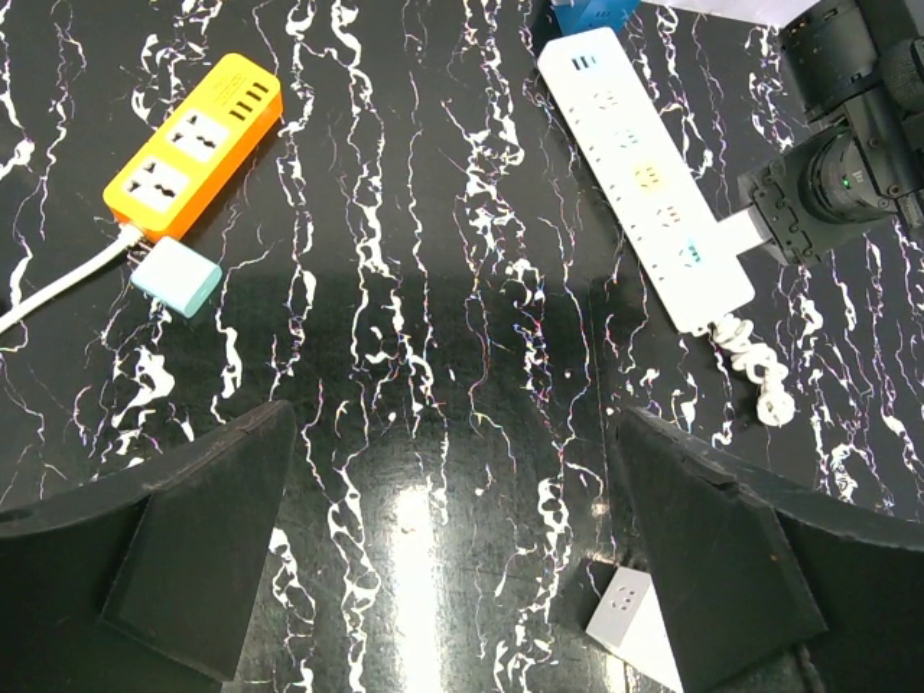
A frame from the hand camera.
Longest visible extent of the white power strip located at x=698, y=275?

302 millimetres

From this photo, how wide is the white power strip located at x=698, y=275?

83 millimetres

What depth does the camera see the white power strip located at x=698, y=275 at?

514 millimetres

